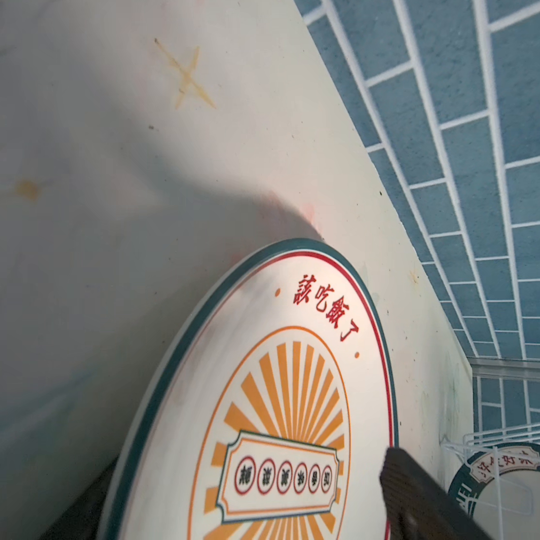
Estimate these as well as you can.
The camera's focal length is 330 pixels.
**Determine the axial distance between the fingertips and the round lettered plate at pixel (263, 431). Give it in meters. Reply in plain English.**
Moving straight along its axis, the tool tip reaches the level of the round lettered plate at pixel (263, 431) after 0.037 meters.

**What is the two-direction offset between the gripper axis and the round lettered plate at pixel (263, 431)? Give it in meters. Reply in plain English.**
Aligning the claw with the round lettered plate at pixel (263, 431) in the gripper frame takes 0.003 meters right and 0.032 meters down.

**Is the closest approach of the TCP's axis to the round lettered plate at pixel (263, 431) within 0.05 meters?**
Yes.

